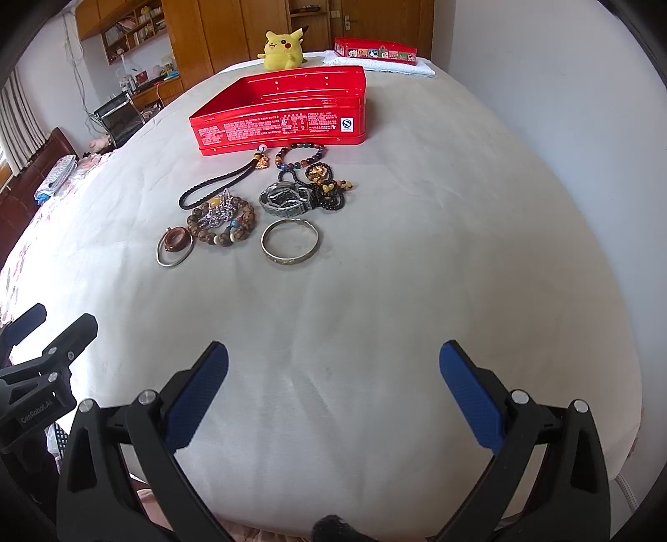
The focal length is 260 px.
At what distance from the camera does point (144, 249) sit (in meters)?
0.225

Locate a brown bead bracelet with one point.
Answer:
(221, 227)

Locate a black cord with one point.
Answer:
(213, 186)

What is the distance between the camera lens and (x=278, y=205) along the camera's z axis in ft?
0.745

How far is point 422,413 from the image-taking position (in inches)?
5.39

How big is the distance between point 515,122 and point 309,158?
4.257 ft

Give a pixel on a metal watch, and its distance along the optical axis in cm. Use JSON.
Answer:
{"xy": [286, 202], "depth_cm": 22.6}

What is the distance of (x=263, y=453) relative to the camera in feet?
0.413

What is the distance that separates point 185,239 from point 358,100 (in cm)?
24.9

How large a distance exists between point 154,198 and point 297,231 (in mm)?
230

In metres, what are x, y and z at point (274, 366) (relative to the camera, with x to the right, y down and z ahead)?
(-0.040, 0.061, 0.159)

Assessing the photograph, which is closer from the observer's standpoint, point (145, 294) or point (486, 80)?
point (145, 294)

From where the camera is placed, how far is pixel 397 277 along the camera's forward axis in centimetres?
19.3

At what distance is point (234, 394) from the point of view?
0.148m

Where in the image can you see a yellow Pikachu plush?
(284, 50)

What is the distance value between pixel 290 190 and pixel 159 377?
200 mm

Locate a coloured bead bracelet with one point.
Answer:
(300,154)

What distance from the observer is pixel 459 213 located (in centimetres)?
23.1

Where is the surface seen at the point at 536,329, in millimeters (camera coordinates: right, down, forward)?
(167, 46, 160)

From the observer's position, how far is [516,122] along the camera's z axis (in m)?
0.879

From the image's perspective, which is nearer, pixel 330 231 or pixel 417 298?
pixel 417 298

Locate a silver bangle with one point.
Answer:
[291,246]

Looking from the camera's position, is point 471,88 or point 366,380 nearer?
point 366,380
